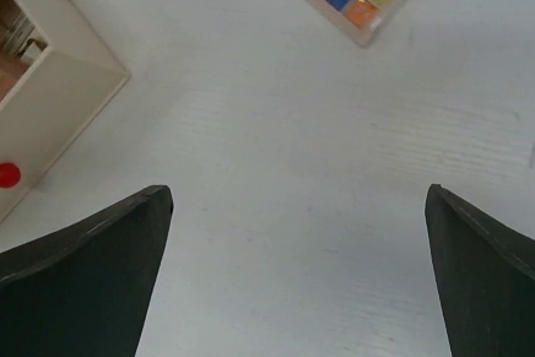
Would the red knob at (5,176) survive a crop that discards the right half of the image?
yes
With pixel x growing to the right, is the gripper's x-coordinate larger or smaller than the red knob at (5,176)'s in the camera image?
larger
